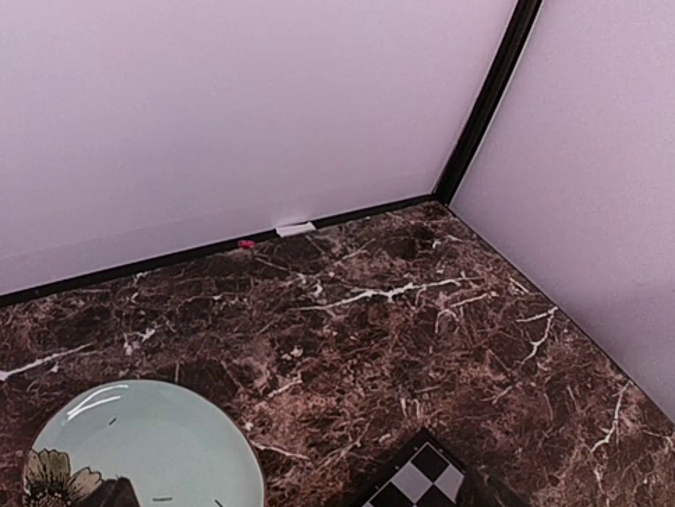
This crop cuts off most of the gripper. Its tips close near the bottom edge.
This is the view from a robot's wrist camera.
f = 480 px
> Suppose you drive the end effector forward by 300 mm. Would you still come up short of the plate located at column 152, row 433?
no
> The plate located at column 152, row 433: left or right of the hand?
left
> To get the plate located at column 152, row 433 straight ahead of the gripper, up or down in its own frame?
down
